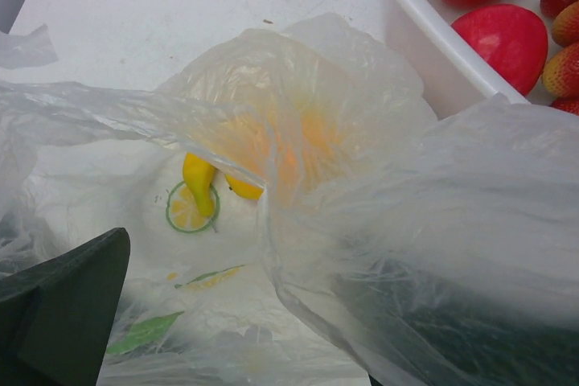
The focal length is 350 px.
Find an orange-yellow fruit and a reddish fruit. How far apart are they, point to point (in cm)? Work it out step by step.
Orange-yellow fruit: at (567, 26), depth ≈ 25.4 cm
Reddish fruit: at (562, 71), depth ≈ 25.1 cm
Difference in the image plane ≈ 3.5 cm
Depth difference = 25.4 - 25.1 = 0.3 cm
Distance = √(difference in the image plane² + depth difference²) = √(3.5² + 0.3²) = 3.5 cm
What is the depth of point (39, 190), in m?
0.441
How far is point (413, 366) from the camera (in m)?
0.086
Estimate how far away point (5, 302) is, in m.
0.071
